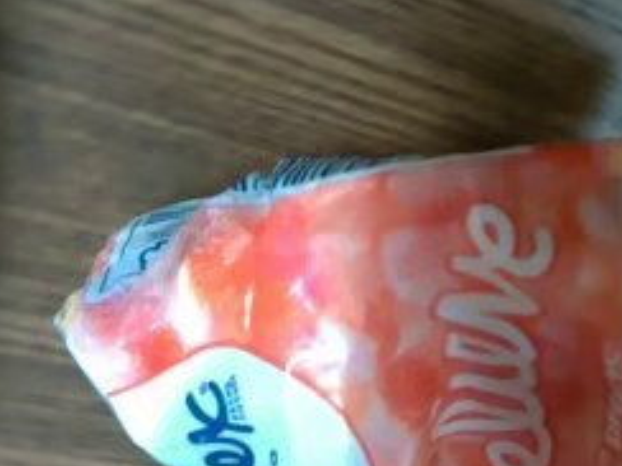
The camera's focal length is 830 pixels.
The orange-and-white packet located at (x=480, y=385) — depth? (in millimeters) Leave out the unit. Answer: 71
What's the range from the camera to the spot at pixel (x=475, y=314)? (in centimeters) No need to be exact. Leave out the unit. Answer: 7
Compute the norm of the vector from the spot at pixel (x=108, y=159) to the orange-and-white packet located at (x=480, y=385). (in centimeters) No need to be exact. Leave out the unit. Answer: 5
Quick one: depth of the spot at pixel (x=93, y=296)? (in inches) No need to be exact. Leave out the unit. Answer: 3
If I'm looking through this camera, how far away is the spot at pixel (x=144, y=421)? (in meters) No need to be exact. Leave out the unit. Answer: 0.08
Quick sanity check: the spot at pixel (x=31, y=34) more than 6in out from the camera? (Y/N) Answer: N
